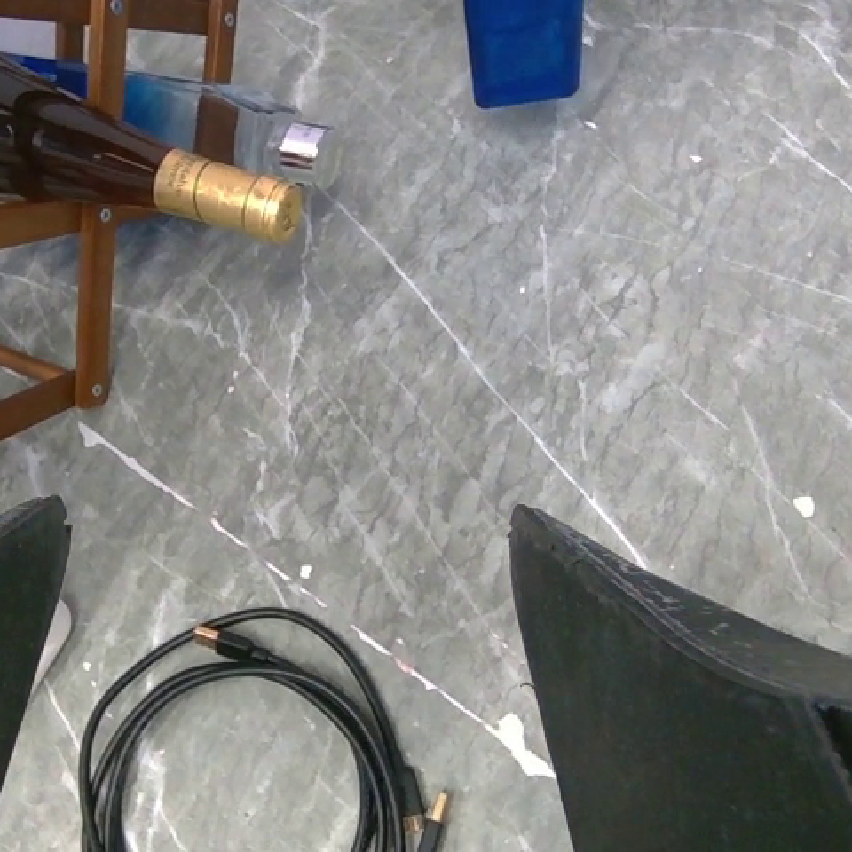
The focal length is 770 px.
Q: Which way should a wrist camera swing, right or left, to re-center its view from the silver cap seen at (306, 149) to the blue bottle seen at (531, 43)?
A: Right
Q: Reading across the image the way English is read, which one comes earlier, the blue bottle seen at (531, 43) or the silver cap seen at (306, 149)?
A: The silver cap
